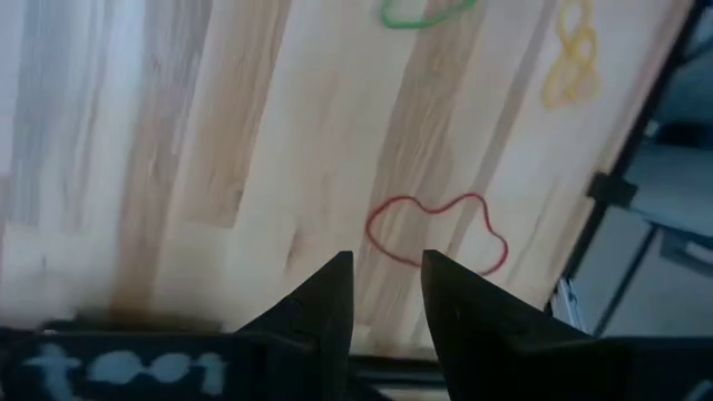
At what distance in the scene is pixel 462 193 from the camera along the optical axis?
307mm

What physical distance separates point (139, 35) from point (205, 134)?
66 millimetres

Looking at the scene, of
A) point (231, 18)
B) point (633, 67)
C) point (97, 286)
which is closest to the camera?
point (231, 18)

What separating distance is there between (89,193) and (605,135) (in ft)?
1.38

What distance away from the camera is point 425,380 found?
0.34m

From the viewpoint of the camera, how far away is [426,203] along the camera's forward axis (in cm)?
30.0

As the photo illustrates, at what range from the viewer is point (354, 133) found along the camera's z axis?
0.866 feet

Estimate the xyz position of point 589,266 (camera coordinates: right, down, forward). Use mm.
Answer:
(244, 66, 378)

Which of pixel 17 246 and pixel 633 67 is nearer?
pixel 17 246

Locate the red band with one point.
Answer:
[438, 227]

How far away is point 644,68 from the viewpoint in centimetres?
32.4

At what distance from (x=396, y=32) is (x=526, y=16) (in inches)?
4.29

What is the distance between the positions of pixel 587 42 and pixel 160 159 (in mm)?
343

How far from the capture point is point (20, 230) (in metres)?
0.22

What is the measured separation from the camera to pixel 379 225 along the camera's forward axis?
0.961ft

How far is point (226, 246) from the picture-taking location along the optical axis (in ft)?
0.86

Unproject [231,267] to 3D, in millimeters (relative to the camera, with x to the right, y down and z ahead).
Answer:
(-95, 47, 268)
